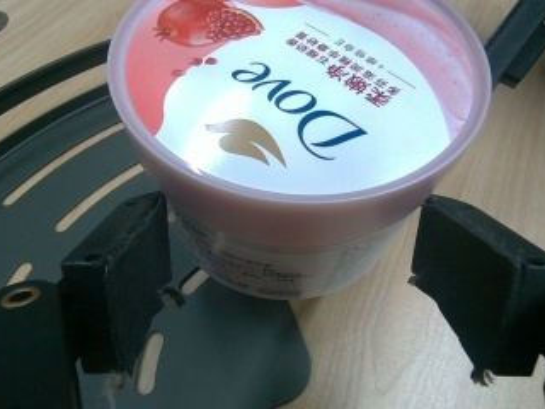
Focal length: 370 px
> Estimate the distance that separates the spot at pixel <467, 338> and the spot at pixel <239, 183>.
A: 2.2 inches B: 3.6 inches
A
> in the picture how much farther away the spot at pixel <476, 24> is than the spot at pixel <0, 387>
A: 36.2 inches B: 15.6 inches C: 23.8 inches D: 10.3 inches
D
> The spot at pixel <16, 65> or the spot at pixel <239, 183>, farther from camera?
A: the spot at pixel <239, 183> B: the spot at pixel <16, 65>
B
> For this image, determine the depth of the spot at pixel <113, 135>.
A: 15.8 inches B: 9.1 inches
B
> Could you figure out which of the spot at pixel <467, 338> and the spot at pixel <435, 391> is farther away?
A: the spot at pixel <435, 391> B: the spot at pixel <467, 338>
A
